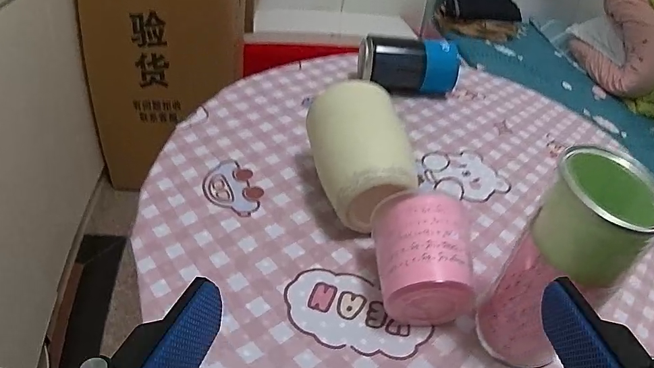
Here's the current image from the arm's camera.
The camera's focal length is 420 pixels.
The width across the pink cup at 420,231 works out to 5.6 cm.
